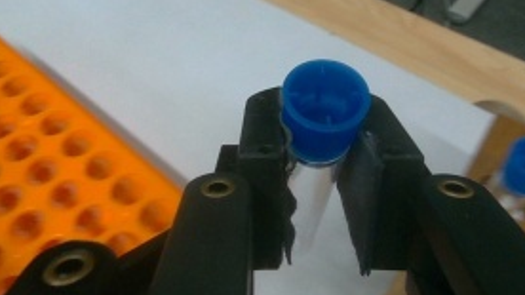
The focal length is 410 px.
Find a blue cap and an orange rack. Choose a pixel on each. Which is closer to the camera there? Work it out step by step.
Blue cap: at (326, 92), depth ≈ 9.3 cm
Orange rack: at (4, 176), depth ≈ 21.8 cm
Depths: 9.3 < 21.8
Closer to the camera: blue cap
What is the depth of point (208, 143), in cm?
29.1
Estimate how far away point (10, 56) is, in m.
0.276
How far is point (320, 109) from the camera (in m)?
0.096
